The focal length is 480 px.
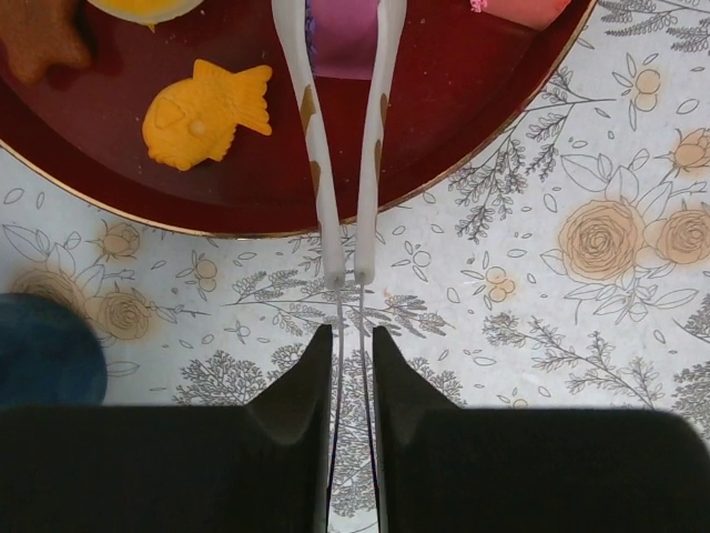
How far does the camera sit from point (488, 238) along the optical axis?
22.6 cm

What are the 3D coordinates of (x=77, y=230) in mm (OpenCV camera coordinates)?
(-137, -18, 238)

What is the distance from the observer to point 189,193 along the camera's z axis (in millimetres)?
225

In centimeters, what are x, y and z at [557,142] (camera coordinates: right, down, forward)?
(9.2, -5.6, 21.4)

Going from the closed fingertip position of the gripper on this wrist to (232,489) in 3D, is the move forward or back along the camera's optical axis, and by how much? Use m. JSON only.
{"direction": "back", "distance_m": 0.116}

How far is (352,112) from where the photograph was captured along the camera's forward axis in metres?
0.21

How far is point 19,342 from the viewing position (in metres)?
0.20

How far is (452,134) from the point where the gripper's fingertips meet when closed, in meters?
0.11

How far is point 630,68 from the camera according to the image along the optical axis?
204 mm

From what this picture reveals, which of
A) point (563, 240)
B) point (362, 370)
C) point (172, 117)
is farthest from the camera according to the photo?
point (362, 370)

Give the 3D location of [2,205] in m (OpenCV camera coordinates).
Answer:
(-0.174, -0.030, 0.237)

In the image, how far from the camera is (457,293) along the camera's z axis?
0.765ft

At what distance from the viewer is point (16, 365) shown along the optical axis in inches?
7.71

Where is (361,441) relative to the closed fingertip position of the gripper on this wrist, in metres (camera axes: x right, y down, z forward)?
(0.002, 0.074, 0.107)

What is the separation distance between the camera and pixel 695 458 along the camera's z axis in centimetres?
3.2

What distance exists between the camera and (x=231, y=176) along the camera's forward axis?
0.22 metres

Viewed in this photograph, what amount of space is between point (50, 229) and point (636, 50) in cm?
28.5

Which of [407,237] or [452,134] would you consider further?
[407,237]

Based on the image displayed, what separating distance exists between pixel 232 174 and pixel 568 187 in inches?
6.13

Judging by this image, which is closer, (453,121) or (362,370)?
(453,121)

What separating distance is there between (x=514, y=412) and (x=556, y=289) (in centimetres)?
21.4

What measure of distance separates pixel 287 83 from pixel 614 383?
0.711 ft

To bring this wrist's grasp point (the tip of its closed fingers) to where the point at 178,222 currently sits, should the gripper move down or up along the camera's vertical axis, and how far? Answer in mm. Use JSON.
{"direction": "up", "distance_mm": 39}

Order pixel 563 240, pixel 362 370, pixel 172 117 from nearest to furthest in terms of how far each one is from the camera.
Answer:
pixel 172 117, pixel 563 240, pixel 362 370

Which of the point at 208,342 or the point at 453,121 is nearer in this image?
the point at 453,121

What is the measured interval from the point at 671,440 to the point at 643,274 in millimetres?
226

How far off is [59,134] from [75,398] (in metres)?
0.12
